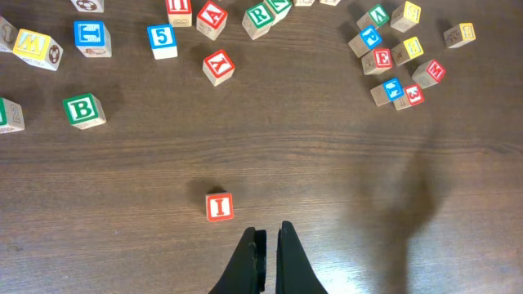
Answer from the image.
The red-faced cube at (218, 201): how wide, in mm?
31

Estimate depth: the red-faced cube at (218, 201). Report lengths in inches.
12.7

